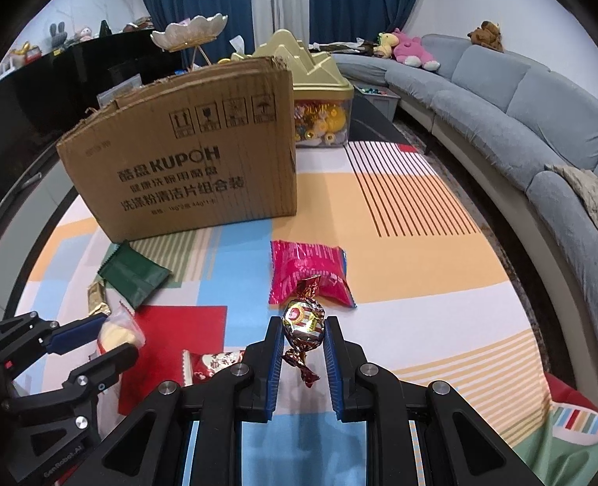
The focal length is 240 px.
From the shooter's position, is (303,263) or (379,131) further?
(379,131)

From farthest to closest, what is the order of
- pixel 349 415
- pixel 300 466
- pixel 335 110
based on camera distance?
pixel 335 110, pixel 300 466, pixel 349 415

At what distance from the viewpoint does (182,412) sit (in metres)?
0.059

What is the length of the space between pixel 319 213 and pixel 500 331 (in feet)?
0.730

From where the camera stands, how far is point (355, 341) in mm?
165

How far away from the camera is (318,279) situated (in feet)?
0.548

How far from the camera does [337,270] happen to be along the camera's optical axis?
0.179 m

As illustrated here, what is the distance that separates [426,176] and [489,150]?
1.995 ft

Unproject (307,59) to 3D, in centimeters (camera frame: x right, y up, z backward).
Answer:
(1.1, 26.5, -27.5)

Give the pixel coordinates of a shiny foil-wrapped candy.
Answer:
(304, 324)

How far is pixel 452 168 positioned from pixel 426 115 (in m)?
0.322

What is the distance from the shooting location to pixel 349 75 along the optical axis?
57.11 inches

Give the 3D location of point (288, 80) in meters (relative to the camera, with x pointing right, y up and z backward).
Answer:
(-0.009, 0.121, -0.150)

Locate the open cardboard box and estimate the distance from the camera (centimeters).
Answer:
[189, 177], 19.7 centimeters

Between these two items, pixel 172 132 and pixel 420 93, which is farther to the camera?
pixel 420 93

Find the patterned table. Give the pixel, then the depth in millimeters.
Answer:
(437, 232), 237 millimeters

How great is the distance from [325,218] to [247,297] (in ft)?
0.383

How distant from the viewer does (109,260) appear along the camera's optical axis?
210mm

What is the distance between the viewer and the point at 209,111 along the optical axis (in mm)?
157

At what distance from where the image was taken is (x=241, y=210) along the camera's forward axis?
239 mm
